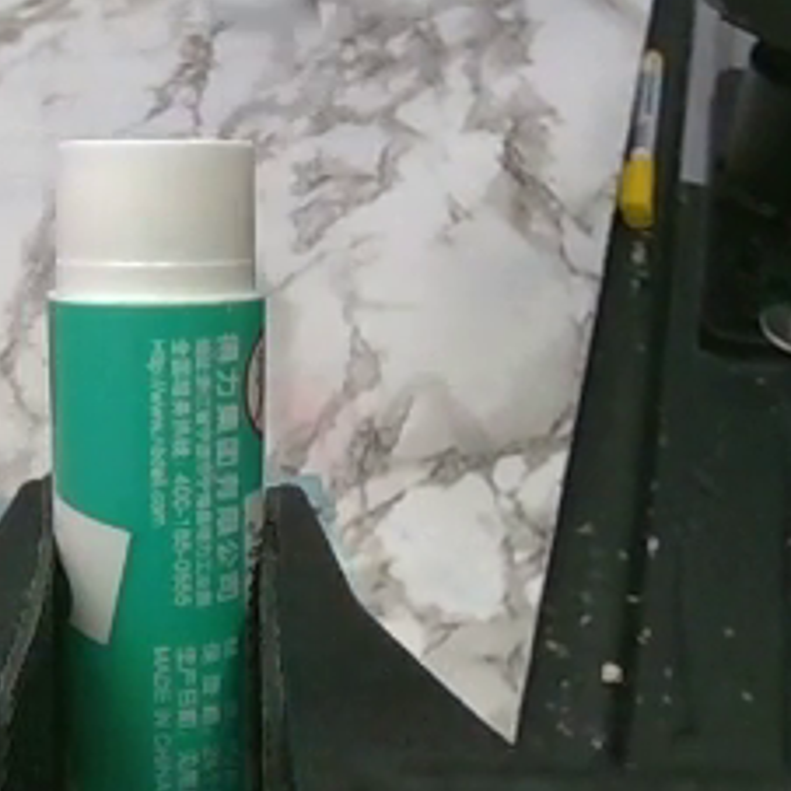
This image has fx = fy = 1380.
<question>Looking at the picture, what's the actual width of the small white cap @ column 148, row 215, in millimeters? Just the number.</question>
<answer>17</answer>
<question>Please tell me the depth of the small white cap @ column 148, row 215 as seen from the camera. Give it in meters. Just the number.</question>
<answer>0.115</answer>
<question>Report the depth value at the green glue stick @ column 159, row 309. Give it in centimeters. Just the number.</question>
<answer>11.4</answer>
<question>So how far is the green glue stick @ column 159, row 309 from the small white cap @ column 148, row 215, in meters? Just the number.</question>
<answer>0.008</answer>
